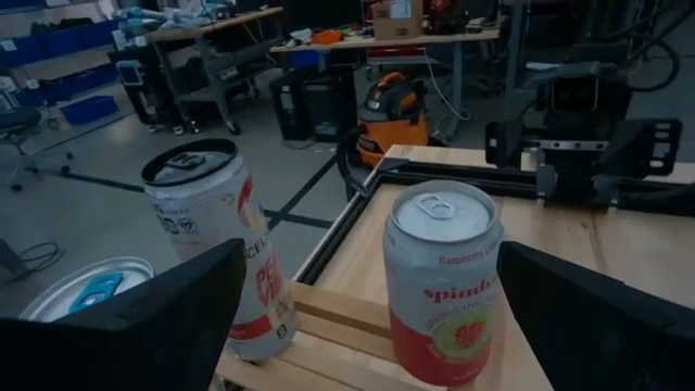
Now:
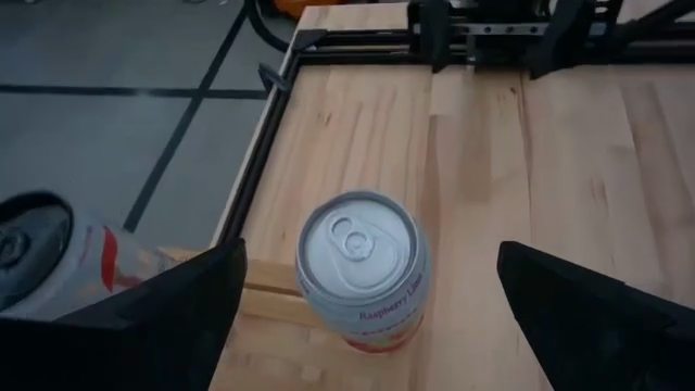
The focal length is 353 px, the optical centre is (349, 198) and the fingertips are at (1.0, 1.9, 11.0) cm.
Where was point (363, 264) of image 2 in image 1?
[445, 223]
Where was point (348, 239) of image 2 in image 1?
[433, 207]
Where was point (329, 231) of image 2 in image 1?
[418, 203]
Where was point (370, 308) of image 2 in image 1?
[450, 253]
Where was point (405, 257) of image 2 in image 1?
[483, 223]
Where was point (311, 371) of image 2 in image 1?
out of view
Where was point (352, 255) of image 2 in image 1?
[436, 216]
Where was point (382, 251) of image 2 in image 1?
[463, 217]
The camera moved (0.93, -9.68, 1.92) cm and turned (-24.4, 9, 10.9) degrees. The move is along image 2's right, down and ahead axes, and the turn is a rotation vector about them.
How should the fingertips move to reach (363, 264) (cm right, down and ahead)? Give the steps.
In image 1: (445, 223)
Lens distortion: small
Without the rotation = (445, 223) rotated by (24.4, -9, -10.9) degrees = (380, 55)
Disparity in y = 55 - 264 = -209 px
Pixels from centre = 55 - 198 = -143 px
Depth = (focal length × move down - pixels from centre × move ahead) / disparity = (353 × (-9.68) - (-143) × 1.92) / (-209) = (-3417.04 - (-274.56)) / (-209) = -3142.48 / (-209) = 15.0 cm
Right of the camera = (x - centre x) × depth / focal length = (363 - 349) × 15.0 / 353 = 0.6 cm
Down from the camera = (y - centre y) × depth / focal length = (264 - 198) × 15.0 / 353 = 2.8 cm
From the fingertips = (right, down, depth) - fingertips = (0.6, 2.8, 15.0) - (1.0, 1.9, 11.0) = (-0.4, 0.9, 4.0) cm
Would closing now pinch that exact spot? no
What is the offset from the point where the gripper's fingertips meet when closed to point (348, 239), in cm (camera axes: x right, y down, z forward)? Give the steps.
In image 1: (433, 207)
Lens distortion: small
Without the rotation = (433, 207) rotated by (24.4, -9, -10.9) degrees = (366, 39)
Disparity in y = 39 - 239 = -200 px
Pixels from centre = 39 - 198 = -159 px
Depth = (focal length × move down - pixels from centre × move ahead) / disparity = (353 × (-9.68) - (-159) × 1.92) / (-200) = (-3417.04 - (-305.28)) / (-200) = -3111.76 / (-200) = 15.6 cm
Right of the camera = (x - centre x) × depth / focal length = (348 - 349) × 15.6 / 353 = 0.0 cm
Down from the camera = (y - centre y) × depth / focal length = (239 - 198) × 15.6 / 353 = 1.8 cm
From the fingertips = (right, down, depth) - fingertips = (0.0, 1.8, 15.6) - (1.0, 1.9, 11.0) = (-1.0, -0.1, 4.6) cm
Would closing now pinch that exact spot? no
